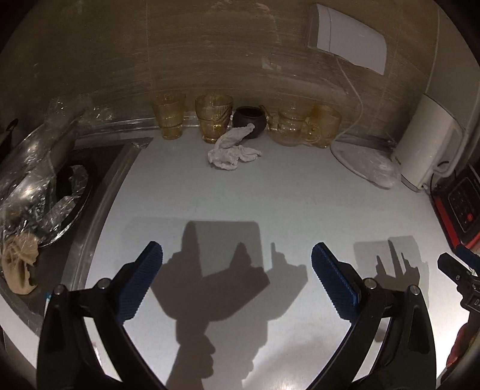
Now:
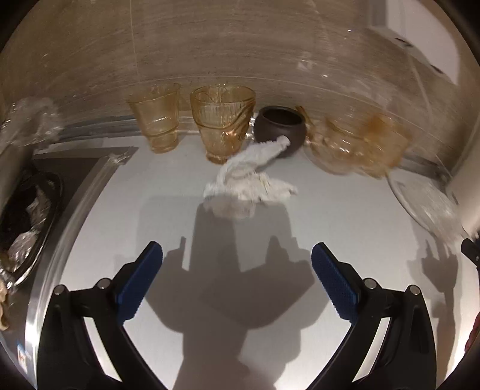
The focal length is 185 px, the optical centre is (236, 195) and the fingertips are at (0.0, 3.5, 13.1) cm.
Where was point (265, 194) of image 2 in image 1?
[242, 156]
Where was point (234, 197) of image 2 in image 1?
[225, 156]
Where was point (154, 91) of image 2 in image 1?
[167, 97]
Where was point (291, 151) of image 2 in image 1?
[257, 133]
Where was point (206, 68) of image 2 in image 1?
[201, 82]
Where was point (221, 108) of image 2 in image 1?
[213, 109]
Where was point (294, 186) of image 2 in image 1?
[259, 151]
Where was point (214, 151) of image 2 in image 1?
[208, 135]
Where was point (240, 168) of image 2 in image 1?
[226, 141]
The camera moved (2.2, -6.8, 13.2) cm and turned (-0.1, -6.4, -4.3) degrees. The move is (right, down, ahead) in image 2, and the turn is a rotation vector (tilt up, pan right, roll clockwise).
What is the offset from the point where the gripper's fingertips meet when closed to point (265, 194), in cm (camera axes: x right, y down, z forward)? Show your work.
In image 1: (242, 156)
Lens distortion: too large to triangulate
Depth by eye ≈ 18.9 cm
Right of the camera = (x - centre x) · depth / focal length = (265 - 236) · 18.9 / 185 = 3.0 cm
Down from the camera = (y - centre y) · depth / focal length = (194 - 195) · 18.9 / 185 = -0.1 cm
From the fingertips = (right, down, depth) - fingertips = (3.0, -0.1, 18.9) - (0.0, 3.5, 13.1) = (3.0, -3.6, 5.8) cm
Between the fingers? no
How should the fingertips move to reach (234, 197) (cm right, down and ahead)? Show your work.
In image 1: (225, 156)
Lens distortion: small
Corrected for the turn = (225, 156) rotated by (0.1, 6.4, 4.3) degrees = (249, 156)
Disparity in y = 156 - 197 = -41 px
Pixels from centre = 156 - 195 = -39 px
Depth = (focal length · move down - pixels from centre · move ahead) / disparity = (185 · (-6.8) - (-39) · 13.2) / (-41) = (-1258 - (-514.8)) / (-41) = -743.2 / (-41) = 18.1 cm
Right of the camera = (x - centre x) · depth / focal length = (234 - 236) · 18.1 / 185 = -0.2 cm
Down from the camera = (y - centre y) · depth / focal length = (197 - 195) · 18.1 / 185 = 0.2 cm
From the fingertips = (right, down, depth) - fingertips = (-0.2, 0.2, 18.1) - (0.0, 3.5, 13.1) = (-0.2, -3.3, 5.0) cm
Between the fingers? no
